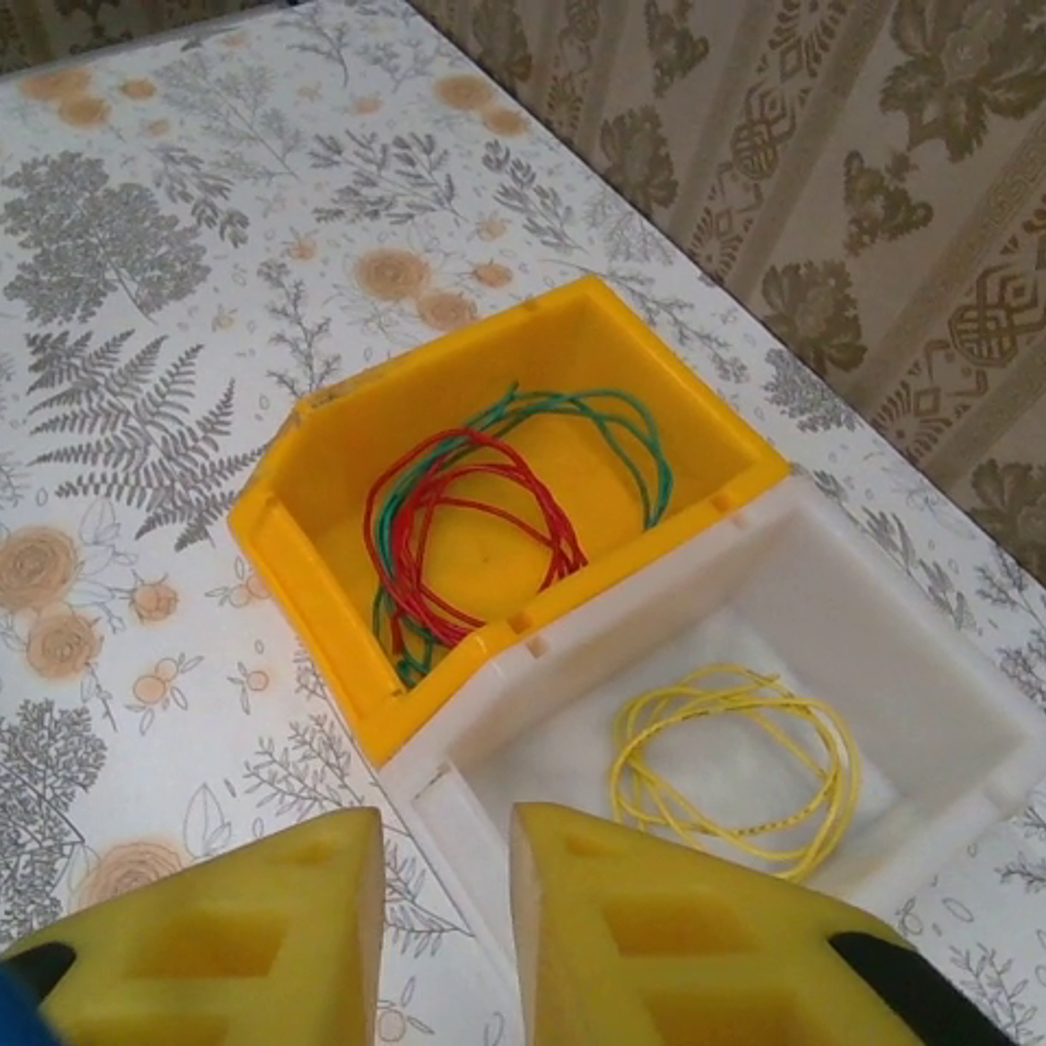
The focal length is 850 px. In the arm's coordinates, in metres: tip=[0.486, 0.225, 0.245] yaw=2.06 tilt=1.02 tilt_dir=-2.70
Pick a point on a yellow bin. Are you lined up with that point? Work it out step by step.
Yellow bin: pixel (306, 572)
Where the gripper would land if lowered vertically: (395, 999)
Error right in the image ~ -0.035 m
Error up in the image ~ 0.139 m
Image right, in the arm's axes = (cos(yaw), sin(yaw)) = (cos(2.06), sin(2.06)) = (-0.470, 0.883)
Image up, in the arm's axes = (-sin(yaw), cos(yaw)) = (-0.883, -0.470)
Move = error right * image right + error up * image up = -0.035 * (-0.470, 0.883) + 0.139 * (-0.883, -0.470) = (-0.106, -0.096) m
Target = tip + move = (0.486, 0.225) + (-0.106, -0.096) = (0.380, 0.129) m
Length of the move = sqrt((-0.106)**2 + (-0.096)**2) = 0.143 m
Lined up (within 0.02 m)? 0.143 >= 0.02, so no
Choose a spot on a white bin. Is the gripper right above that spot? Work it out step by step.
White bin: pixel (911, 633)
Where the gripper would land if lowered vertically: (395, 999)
Error right in the image ~ 0.171 m
Error up in the image ~ 0.099 m
Image right, in the arm's axes = (cos(yaw), sin(yaw)) = (cos(2.06), sin(2.06)) = (-0.470, 0.883)
Image up, in the arm's axes = (-sin(yaw), cos(yaw)) = (-0.883, -0.470)
Move = error right * image right + error up * image up = 0.171 * (-0.470, 0.883) + 0.099 * (-0.883, -0.470) = (-0.168, 0.104) m
Target = tip + move = (0.486, 0.225) + (-0.168, 0.104) = (0.318, 0.329) m
Length of the move = sqrt((-0.168)**2 + 0.104**2) = 0.198 m
Lined up (within 0.02 m)? 0.198 >= 0.02, so no
